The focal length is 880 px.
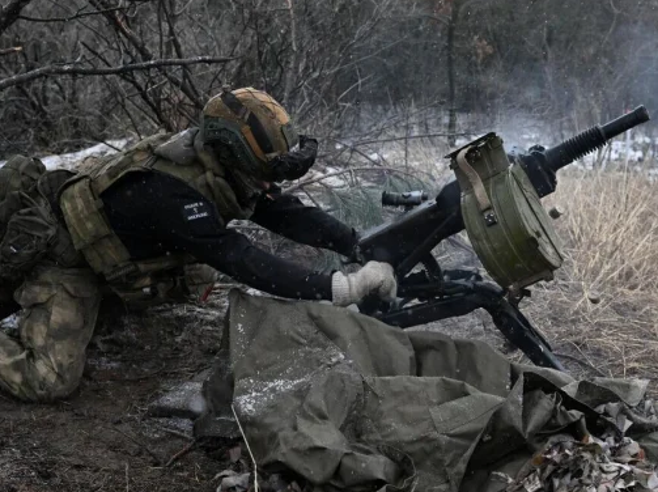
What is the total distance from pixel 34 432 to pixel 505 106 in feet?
33.6

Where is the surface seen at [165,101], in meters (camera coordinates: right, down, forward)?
(-1.16, -1.02, 6.30)

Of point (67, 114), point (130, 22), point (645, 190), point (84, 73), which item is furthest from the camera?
point (67, 114)

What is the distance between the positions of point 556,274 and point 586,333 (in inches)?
44.4

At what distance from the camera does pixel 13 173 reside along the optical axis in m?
4.04

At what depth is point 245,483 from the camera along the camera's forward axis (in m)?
2.94

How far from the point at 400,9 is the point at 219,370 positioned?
677 cm

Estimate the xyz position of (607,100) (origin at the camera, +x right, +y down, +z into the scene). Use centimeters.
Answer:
(357, -187, 1118)

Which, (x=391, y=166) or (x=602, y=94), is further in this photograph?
(x=602, y=94)

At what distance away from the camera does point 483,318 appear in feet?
16.8

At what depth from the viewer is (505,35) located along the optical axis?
13.6m

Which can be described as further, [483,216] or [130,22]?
[130,22]

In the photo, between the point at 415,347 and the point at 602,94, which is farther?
the point at 602,94

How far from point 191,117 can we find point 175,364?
2157 mm

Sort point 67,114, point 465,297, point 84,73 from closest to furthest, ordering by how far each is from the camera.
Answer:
point 84,73, point 465,297, point 67,114

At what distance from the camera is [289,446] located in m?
2.84

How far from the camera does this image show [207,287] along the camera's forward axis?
4386mm

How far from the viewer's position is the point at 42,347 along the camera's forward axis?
3866mm

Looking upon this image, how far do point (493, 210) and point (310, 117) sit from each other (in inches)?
132

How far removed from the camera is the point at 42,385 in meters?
3.79

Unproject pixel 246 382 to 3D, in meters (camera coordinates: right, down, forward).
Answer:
(-0.30, 0.49, 3.16)

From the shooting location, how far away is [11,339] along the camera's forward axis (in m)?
3.91

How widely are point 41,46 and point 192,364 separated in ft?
21.3
